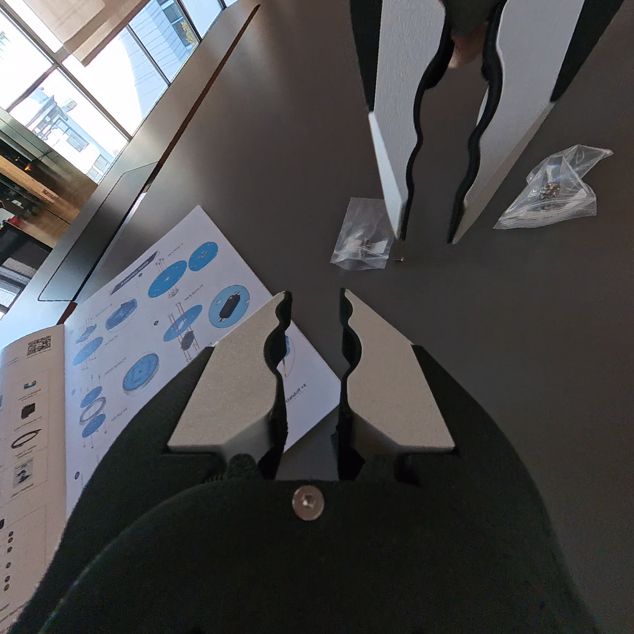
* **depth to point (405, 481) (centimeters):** 6.2
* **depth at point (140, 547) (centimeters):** 4.5
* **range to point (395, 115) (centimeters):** 12.2
